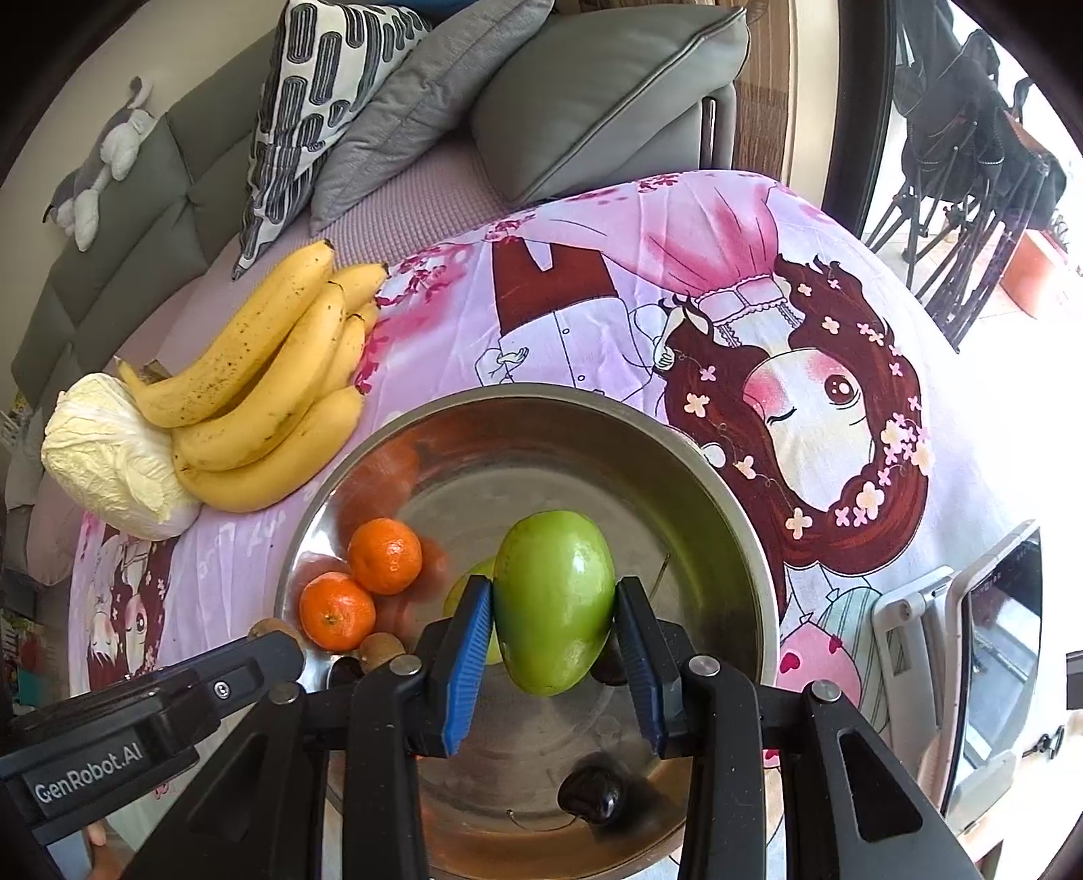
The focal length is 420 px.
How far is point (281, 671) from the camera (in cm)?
10.6
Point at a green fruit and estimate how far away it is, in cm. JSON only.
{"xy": [554, 585], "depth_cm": 10.4}
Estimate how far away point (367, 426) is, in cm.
24.8
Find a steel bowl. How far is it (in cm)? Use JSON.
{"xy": [472, 462], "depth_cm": 21.2}
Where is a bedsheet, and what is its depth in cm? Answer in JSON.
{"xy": [709, 300], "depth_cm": 22.2}
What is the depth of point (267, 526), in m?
0.237
